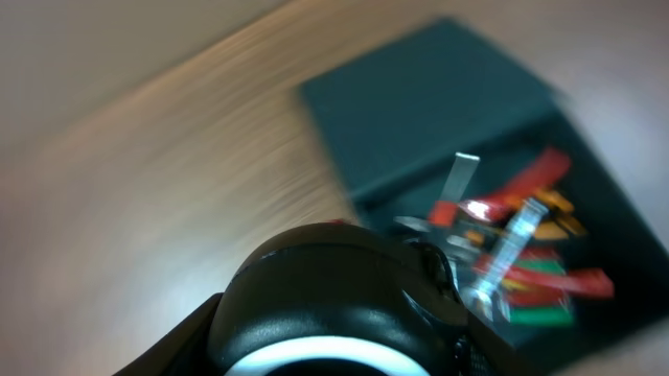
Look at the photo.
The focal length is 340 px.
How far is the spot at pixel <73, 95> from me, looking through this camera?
Estimated at 16.0 inches.

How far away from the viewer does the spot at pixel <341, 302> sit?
Somewhere near 2.7 inches.

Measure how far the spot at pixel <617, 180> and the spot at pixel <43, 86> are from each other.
Around 24.3 inches, point to point.

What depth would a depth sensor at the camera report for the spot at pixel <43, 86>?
Somewhere near 14.8 inches.

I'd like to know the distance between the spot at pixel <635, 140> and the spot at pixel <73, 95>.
I get 24.6 inches.

